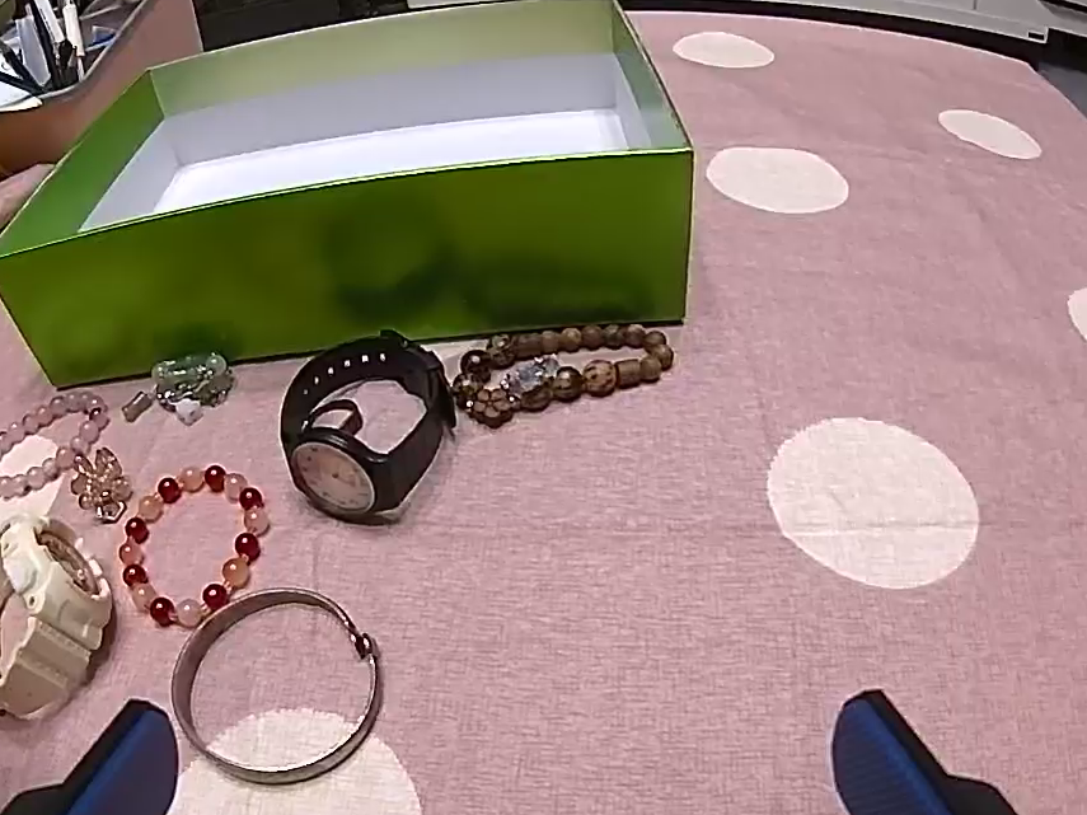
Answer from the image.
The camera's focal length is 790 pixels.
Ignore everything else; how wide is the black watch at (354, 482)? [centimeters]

That'd be about 5.7 cm.

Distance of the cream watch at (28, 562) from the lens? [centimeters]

19.7 cm or so.

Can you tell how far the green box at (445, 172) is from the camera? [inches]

Its depth is about 9.5 in.

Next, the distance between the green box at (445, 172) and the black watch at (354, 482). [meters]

They're about 0.104 m apart.

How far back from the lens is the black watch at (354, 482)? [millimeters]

It's about 233 mm away.

